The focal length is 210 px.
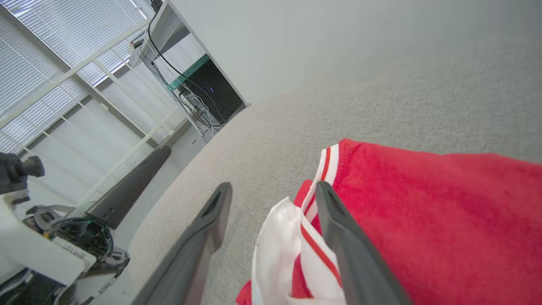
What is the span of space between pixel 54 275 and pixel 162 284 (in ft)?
0.42

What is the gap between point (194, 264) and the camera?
6.3 cm

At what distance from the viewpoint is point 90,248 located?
141mm

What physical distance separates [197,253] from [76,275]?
12.7 centimetres

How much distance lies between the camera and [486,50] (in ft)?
0.73

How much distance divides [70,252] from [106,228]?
0.03 meters

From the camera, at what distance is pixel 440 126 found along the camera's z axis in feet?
0.60

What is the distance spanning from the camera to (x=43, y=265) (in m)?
0.12

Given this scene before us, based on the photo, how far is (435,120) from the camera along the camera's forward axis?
192 mm

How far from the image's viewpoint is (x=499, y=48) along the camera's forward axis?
214 millimetres

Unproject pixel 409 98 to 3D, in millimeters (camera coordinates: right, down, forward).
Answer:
(161, -79, 238)

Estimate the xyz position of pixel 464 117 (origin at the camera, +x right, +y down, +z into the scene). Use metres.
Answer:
(0.168, -0.042, 0.174)

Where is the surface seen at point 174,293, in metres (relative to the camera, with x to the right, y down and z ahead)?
(-0.025, 0.033, 0.054)

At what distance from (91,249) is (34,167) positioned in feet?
0.28

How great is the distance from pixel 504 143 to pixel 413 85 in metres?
0.14

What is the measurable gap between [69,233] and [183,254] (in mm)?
130

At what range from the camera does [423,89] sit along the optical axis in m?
0.23

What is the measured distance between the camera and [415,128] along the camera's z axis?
199 mm
